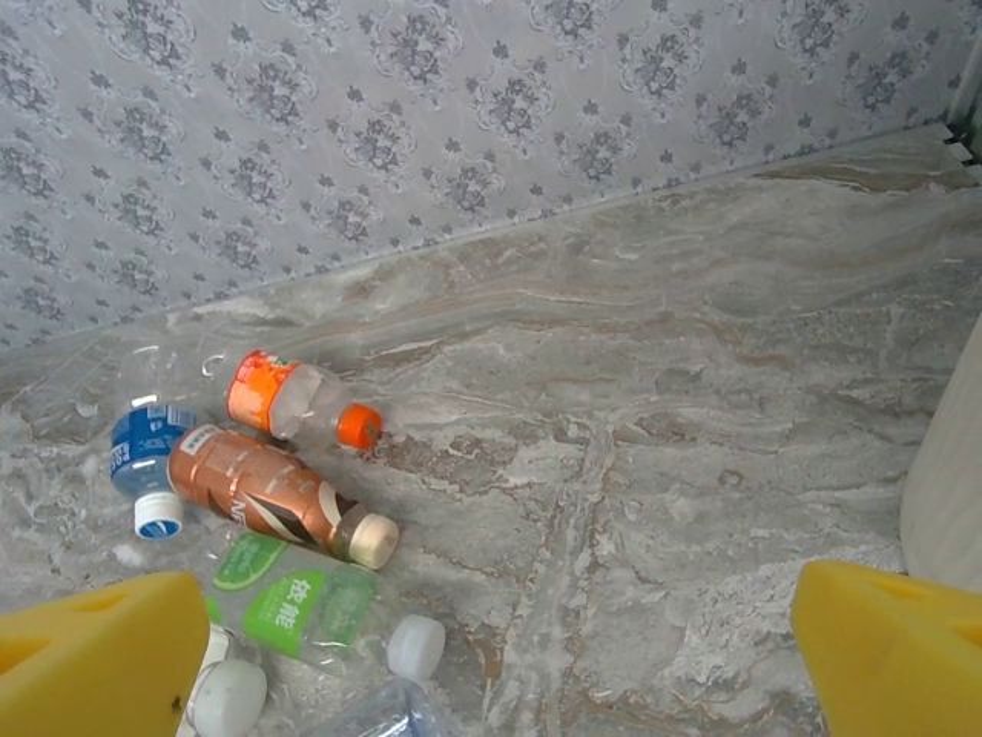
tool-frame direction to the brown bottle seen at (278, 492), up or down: Down
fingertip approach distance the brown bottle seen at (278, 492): 244 millimetres
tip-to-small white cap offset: Left 41 millimetres / down 193 millimetres / forward 152 millimetres
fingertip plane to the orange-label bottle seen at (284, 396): 316 millimetres
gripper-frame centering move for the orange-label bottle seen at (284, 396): Left 151 millimetres / down 132 millimetres
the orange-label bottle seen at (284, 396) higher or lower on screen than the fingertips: Higher
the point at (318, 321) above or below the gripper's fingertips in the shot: Above
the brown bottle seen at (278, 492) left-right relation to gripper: Left
